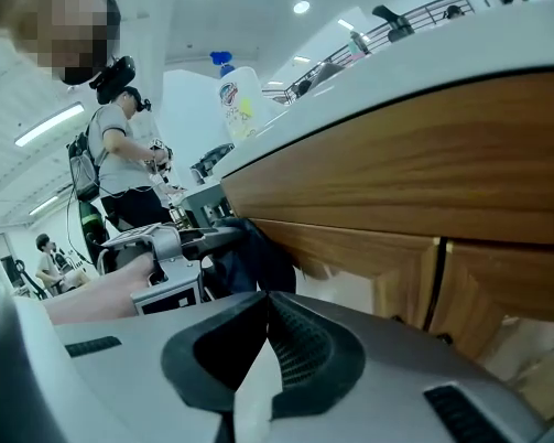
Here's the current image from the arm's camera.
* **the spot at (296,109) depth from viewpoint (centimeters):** 10
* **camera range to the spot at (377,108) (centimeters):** 7
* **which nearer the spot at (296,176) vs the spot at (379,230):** spot at (379,230)
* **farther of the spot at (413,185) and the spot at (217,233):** spot at (217,233)
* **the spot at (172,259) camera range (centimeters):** 15
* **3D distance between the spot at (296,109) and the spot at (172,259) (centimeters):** 17
